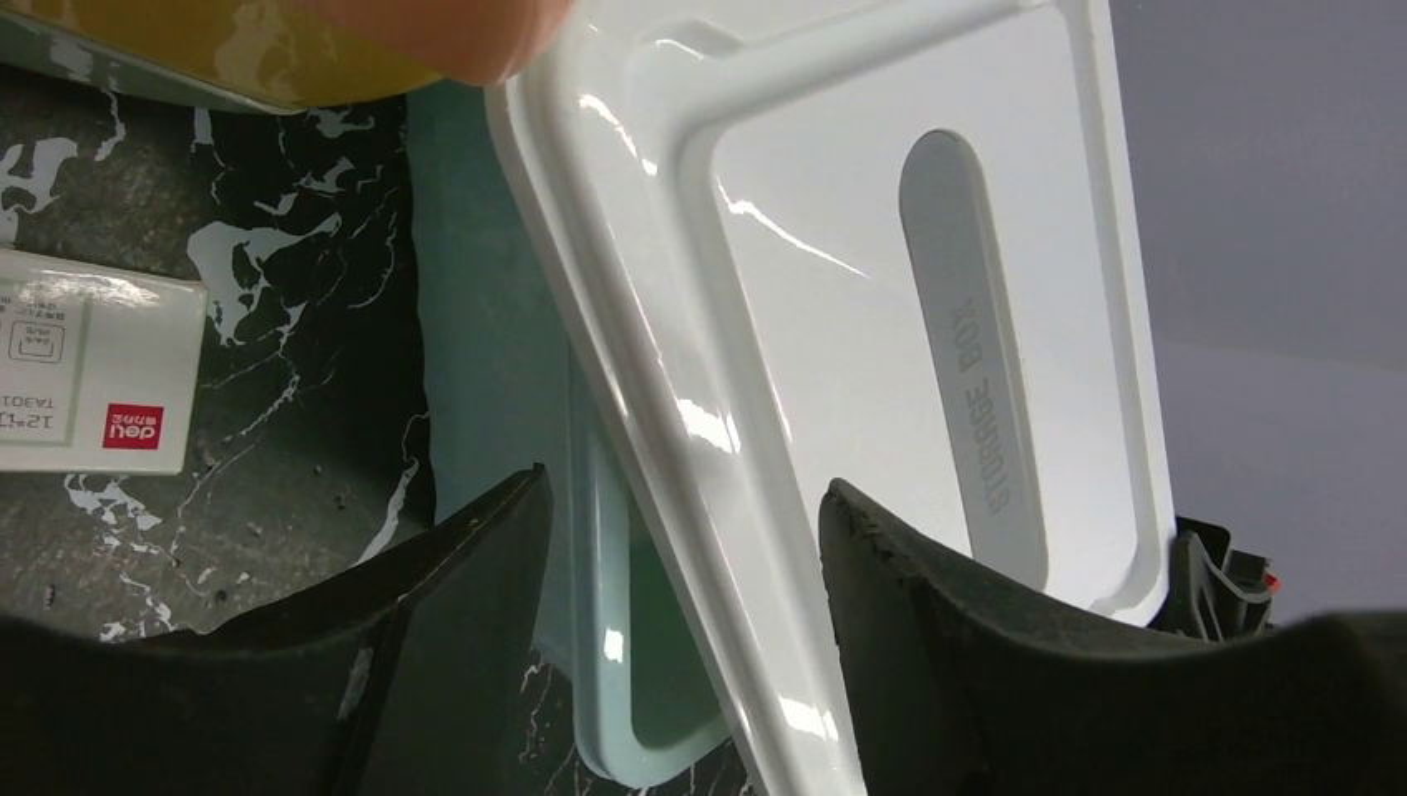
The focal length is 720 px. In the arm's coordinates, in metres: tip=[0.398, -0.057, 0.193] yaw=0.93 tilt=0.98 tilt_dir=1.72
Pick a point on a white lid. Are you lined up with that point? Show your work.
White lid: at (818, 174)
Where the gripper would land, going straight down: (660, 483)
Gap right in the picture: about 0.045 m
Gap up in the picture: about 0.065 m
Picture right, in the arm's axes = (cos(yaw), sin(yaw)) = (cos(0.93), sin(0.93)) = (0.598, 0.802)
Picture up, in the arm's axes = (-sin(yaw), cos(yaw)) = (-0.802, 0.598)
Move = gap right * picture right + gap up * picture up = 0.045 * (0.598, 0.802) + 0.065 * (-0.802, 0.598) = (-0.025, 0.075) m
Goal = tip + move = (0.398, -0.057) + (-0.025, 0.075) = (0.373, 0.018) m
Distance to move = sqrt((-0.025)^2 + 0.075^2) = 0.079 m
Lined up (within 0.02 m)? 0.079 >= 0.02, so no
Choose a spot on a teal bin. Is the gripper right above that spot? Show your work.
Teal bin: at (515, 418)
Where the gripper would land, going straight down: (660, 483)
Gap right in the picture: about 0.017 m (as if seen from straight overhead; perspective puts the point's pixel left of the landing spot)
Gap up in the picture: about -0.004 m
Picture right, in the arm's axes = (cos(yaw), sin(yaw)) = (cos(0.93), sin(0.93)) = (0.598, 0.802)
Picture up, in the arm's axes = (-sin(yaw), cos(yaw)) = (-0.802, 0.598)
Move = gap right * picture right + gap up * picture up = 0.017 * (0.598, 0.802) + (-0.004) * (-0.802, 0.598) = (0.013, 0.011) m
Goal = tip + move = (0.398, -0.057) + (0.013, 0.011) = (0.411, -0.046) m
Distance to move = sqrt(0.013^2 + 0.011^2) = 0.017 m
Lined up (within 0.02 m)? 0.017 < 0.02, so yes
